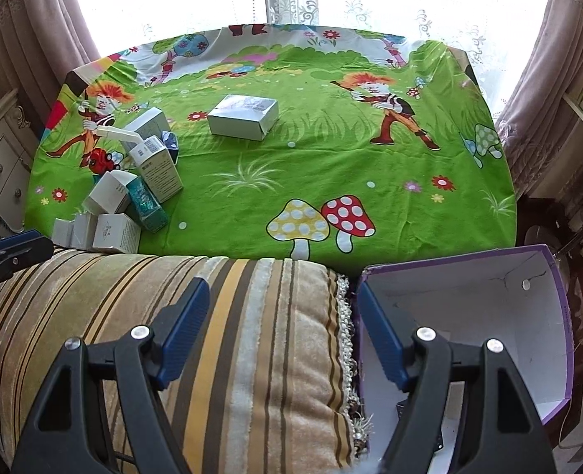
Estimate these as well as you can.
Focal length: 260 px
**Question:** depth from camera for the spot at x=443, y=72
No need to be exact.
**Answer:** From the look of it, the spot at x=443, y=72 is 14 inches from the camera.

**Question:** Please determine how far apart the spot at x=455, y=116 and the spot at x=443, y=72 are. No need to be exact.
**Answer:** The distance from the spot at x=455, y=116 to the spot at x=443, y=72 is 4 inches.

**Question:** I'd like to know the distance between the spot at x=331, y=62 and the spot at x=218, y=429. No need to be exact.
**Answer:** In the real scene, the spot at x=331, y=62 and the spot at x=218, y=429 are separated by 25 inches, point to point.

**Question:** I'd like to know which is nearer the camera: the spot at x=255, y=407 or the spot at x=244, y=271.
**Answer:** For the spot at x=255, y=407 versus the spot at x=244, y=271, closer to the camera is the spot at x=255, y=407.

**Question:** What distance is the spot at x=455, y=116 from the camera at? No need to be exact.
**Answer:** The estimated depth of the spot at x=455, y=116 from the camera is 13 inches.

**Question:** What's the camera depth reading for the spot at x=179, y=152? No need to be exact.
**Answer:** Relative to the camera, the spot at x=179, y=152 sits at a depth of 13 inches.

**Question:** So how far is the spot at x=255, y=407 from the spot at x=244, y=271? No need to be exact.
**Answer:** From the spot at x=255, y=407 to the spot at x=244, y=271 it is 4 inches.

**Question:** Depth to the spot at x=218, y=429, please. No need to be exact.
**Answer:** The distance from the camera to the spot at x=218, y=429 comes out to 4 inches.

